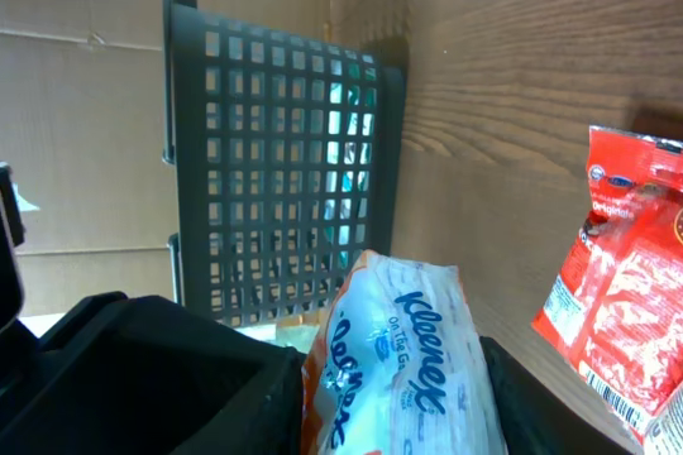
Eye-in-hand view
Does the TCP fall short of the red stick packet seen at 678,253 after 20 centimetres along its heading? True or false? False.
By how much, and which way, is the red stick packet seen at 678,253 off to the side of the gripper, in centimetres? right: 14.3
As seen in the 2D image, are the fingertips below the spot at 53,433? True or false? False.
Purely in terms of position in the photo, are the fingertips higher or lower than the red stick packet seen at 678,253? Lower.
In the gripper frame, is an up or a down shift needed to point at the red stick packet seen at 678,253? down
